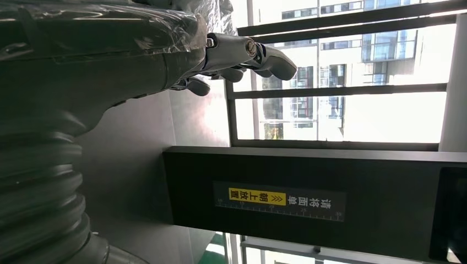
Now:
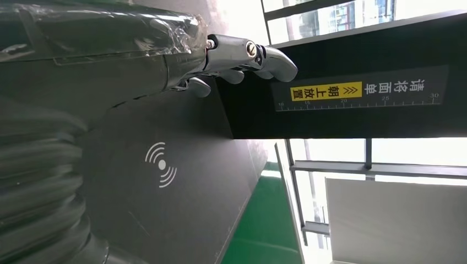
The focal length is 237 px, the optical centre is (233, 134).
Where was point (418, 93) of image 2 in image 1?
[327, 210]
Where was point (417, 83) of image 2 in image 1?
[326, 202]
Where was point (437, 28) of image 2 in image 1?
[336, 164]
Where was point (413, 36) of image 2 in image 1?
[320, 166]
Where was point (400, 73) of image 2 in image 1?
[313, 192]
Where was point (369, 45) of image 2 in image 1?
[290, 166]
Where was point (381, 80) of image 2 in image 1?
[300, 194]
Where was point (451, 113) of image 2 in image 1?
[351, 230]
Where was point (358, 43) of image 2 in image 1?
[282, 163]
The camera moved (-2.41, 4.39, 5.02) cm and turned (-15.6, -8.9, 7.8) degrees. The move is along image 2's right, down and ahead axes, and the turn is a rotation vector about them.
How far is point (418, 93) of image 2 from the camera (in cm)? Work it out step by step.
Match in image 1: (327, 210)
Lens distortion: small
Corrected for the turn = (327, 210) rotated by (15.6, 8.9, -7.8) degrees = (373, 130)
Disparity in x = 373 - 418 = -45 px
Pixels from centre = 373 - 233 = 140 px
Depth = (focal length · move right - pixels from centre · move ahead) / disparity = (237 · (-2.41) - 140 · 5.02) / (-45) = (-571.17 - 702.8) / (-45) = -1273.97 / (-45) = 28.3 cm
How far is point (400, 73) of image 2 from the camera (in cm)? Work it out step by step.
Match in image 1: (313, 192)
Lens distortion: small
Corrected for the turn = (313, 192) rotated by (15.6, 8.9, -7.8) degrees = (357, 114)
Disparity in x = 357 - 400 = -43 px
Pixels from centre = 357 - 233 = 124 px
Depth = (focal length · move right - pixels from centre · move ahead) / disparity = (237 · (-2.41) - 124 · 5.02) / (-43) = (-571.17 - 622.48) / (-43) = -1193.65 / (-43) = 27.8 cm
